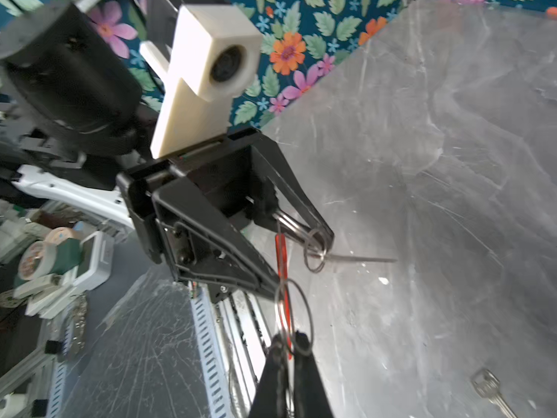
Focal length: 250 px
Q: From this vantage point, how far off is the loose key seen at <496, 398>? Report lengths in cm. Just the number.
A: 26.0
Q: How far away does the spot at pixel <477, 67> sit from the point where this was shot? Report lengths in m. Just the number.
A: 0.453
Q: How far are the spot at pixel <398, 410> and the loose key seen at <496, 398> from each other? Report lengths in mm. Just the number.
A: 101
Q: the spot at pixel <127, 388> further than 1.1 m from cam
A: No
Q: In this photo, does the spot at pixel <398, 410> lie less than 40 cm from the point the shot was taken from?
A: Yes
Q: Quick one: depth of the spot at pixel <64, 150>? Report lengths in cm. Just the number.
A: 21.1
